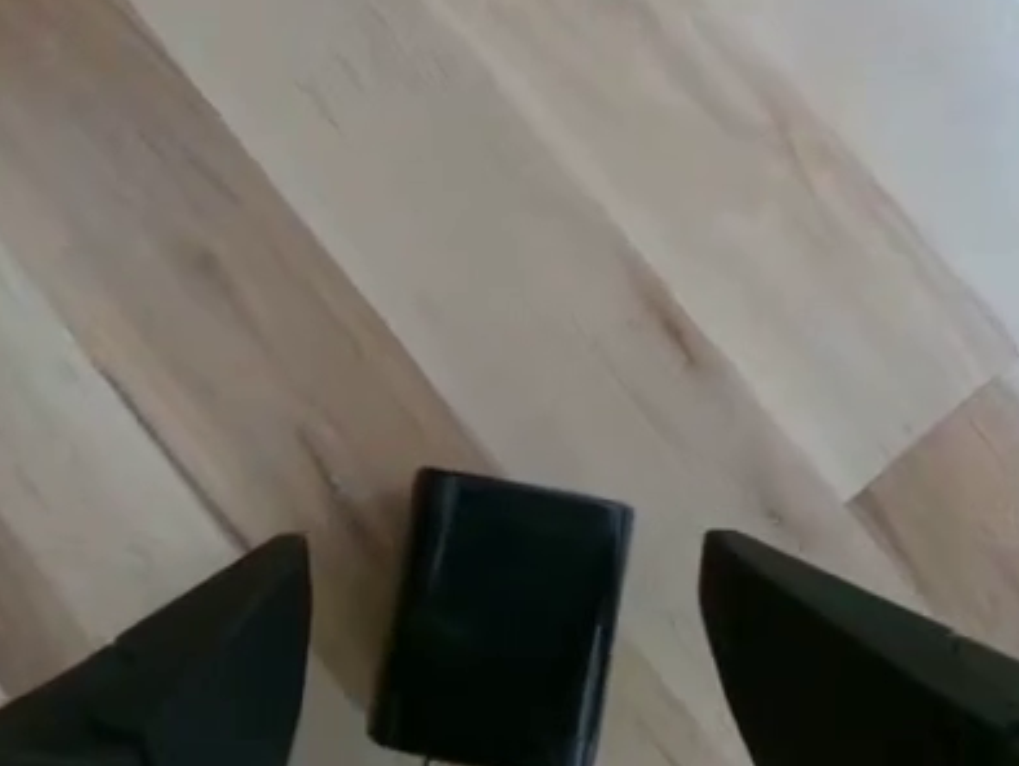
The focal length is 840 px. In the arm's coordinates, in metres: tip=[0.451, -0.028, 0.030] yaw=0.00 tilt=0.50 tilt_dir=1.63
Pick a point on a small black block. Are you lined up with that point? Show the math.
Small black block: at (505, 627)
Where the gripper would land: (526, 564)
Error right in the image ≈ -0.003 m
Error up in the image ≈ -0.009 m
Image right, in the arm's axes = (cos(yaw), sin(yaw)) = (cos(0.00), sin(0.00)) = (1.000, 0.000)
Image up, in the arm's axes = (-sin(yaw), cos(yaw)) = (0.000, 1.000)
Move = error right × image right + error up × image up = -0.003 × (1.000, 0.000) + (-0.009) × (0.000, 1.000) = (-0.003, -0.009) m
Target = tip + move = (0.451, -0.028) + (-0.003, -0.009) = (0.448, -0.037) m
Distance to move = √((-0.003)² + (-0.009)²) = 0.009 m
Lined up (within 0.02 m)? 0.009 < 0.02, so yes
